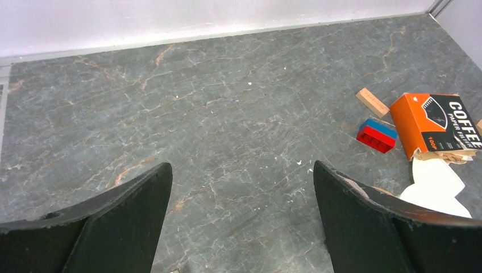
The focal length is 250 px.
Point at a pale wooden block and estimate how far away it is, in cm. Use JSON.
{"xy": [378, 108], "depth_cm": 53.5}
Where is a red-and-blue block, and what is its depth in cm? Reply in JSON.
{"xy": [375, 136], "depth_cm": 48.0}
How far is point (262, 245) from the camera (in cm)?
39.5
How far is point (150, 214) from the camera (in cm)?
11.4
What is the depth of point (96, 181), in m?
0.41
